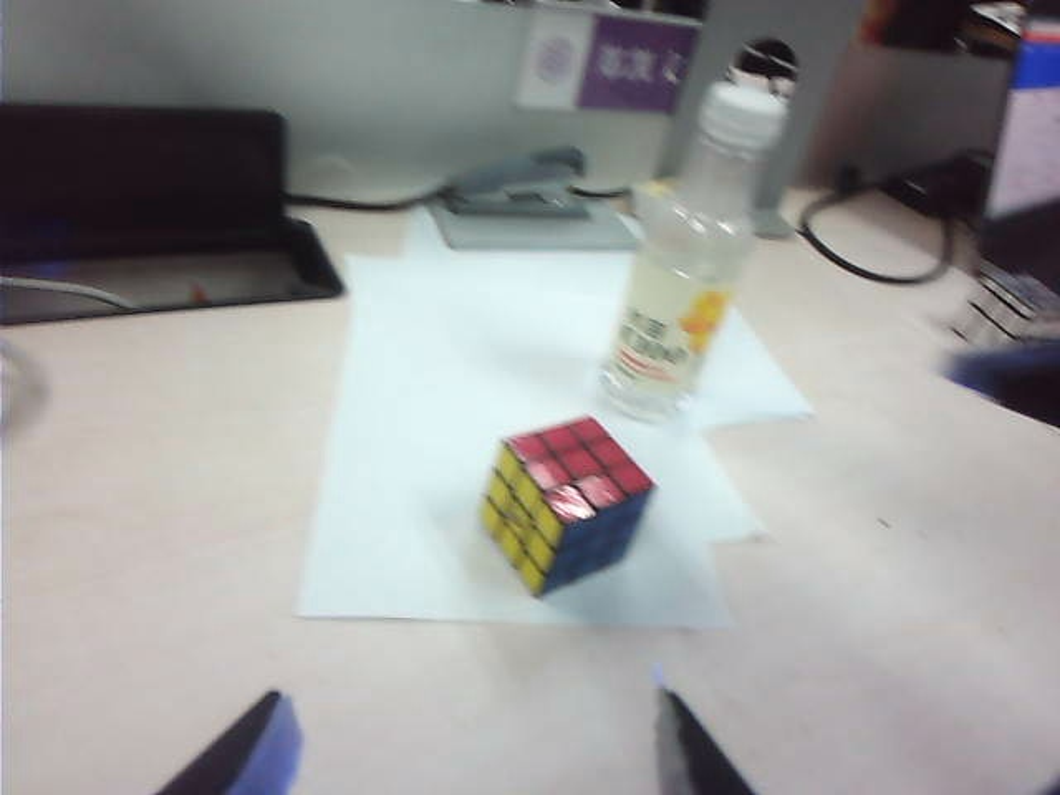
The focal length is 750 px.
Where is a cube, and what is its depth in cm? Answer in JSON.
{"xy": [565, 501], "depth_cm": 34.2}
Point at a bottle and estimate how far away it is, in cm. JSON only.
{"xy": [693, 252], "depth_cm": 42.3}
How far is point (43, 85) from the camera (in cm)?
50.7
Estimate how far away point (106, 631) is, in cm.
31.3
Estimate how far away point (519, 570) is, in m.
0.375
